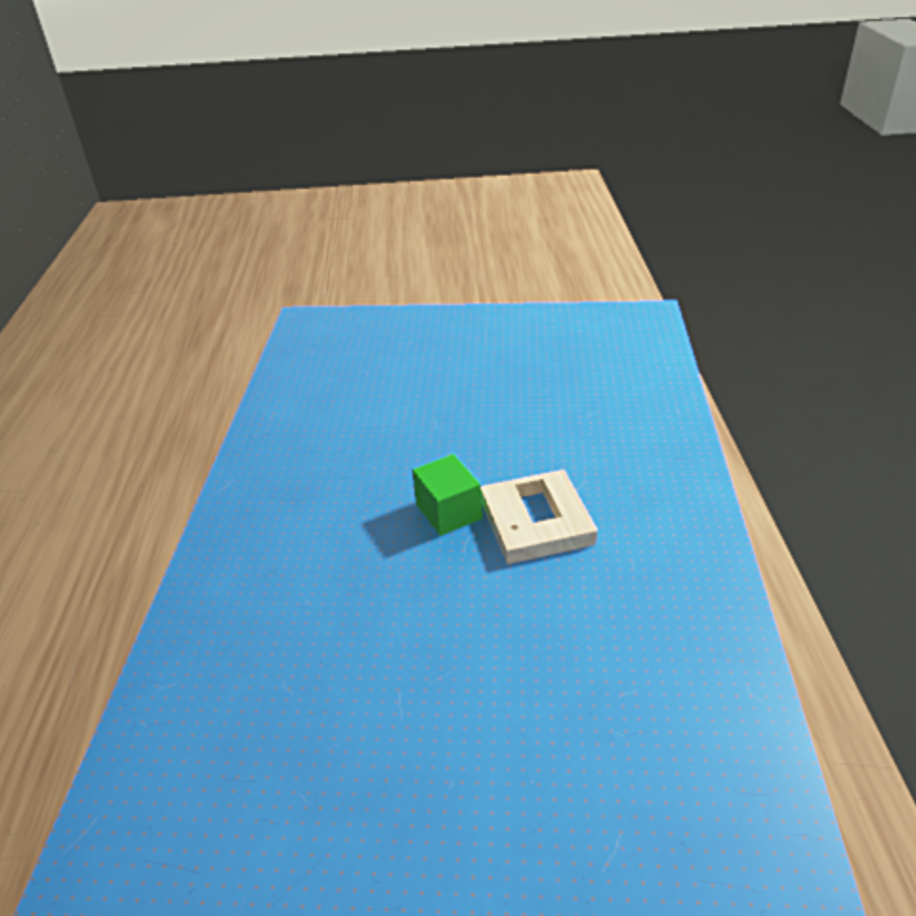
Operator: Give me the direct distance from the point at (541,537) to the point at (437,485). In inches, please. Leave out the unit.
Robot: 3
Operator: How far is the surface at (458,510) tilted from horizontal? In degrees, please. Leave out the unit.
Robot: 90
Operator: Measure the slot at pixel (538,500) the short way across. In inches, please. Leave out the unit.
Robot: 1
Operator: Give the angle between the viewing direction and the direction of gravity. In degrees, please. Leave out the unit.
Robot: 51
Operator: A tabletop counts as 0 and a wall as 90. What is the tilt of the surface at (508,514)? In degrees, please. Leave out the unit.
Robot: 0
